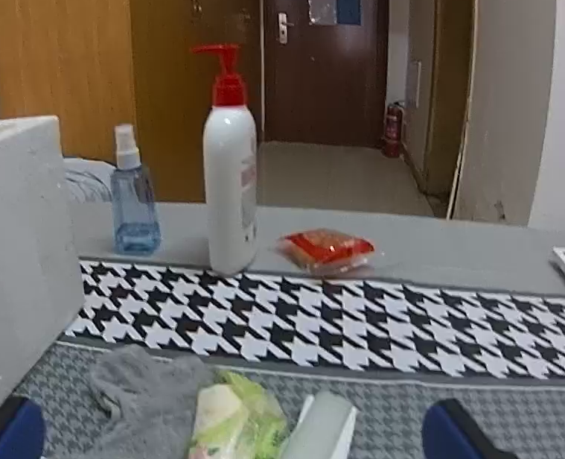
Between the spot at pixel <295, 33> and the spot at pixel <534, 246>, the one closer to the camera is the spot at pixel <534, 246>.
Looking at the spot at pixel <292, 195> and the spot at pixel <206, 282>, what sits nearer the lens is the spot at pixel <206, 282>.
In the depth comparison of the spot at pixel <397, 369> and the spot at pixel <513, 57>, the closer one is the spot at pixel <397, 369>.
The distance from the camera to the spot at pixel <159, 16> is 5 feet.
